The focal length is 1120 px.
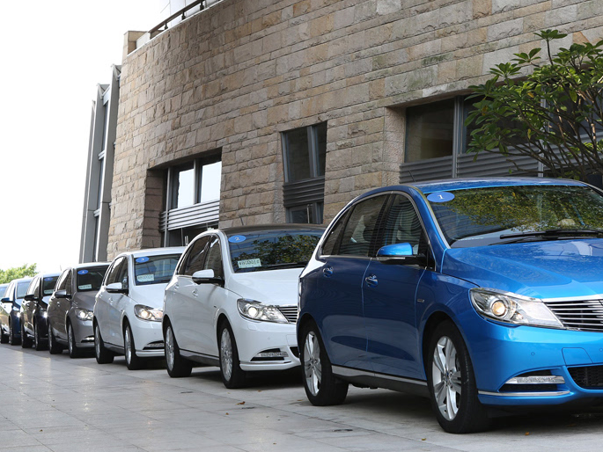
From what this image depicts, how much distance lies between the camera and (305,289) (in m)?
9.15

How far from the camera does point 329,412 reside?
8677 millimetres

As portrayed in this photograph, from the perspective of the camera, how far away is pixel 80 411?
969 centimetres

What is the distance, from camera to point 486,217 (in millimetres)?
7584

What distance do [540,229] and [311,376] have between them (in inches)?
104

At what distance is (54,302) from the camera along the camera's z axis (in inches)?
822

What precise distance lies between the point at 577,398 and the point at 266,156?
17.4 m

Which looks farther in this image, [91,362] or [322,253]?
[91,362]

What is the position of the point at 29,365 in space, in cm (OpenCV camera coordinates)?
(-417, 214, 1735)

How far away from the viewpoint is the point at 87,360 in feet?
60.3

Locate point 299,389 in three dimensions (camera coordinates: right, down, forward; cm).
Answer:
(-2, 159, 1097)

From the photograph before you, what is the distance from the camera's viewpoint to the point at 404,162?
19.7 m

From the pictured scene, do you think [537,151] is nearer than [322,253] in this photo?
No

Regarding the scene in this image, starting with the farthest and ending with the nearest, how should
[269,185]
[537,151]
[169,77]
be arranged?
1. [169,77]
2. [269,185]
3. [537,151]

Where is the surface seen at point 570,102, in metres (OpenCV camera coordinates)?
(3.63, -1.67, 15.01)

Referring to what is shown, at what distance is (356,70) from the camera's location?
20534mm

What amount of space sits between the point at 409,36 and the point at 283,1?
15.1ft

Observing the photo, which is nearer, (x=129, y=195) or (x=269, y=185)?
(x=269, y=185)

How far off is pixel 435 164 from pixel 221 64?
7.91 meters

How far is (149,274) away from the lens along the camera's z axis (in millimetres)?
15704

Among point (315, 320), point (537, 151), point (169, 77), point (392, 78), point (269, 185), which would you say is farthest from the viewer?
point (169, 77)

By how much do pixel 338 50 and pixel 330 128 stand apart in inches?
58.4

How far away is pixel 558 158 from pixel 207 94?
12.9 metres
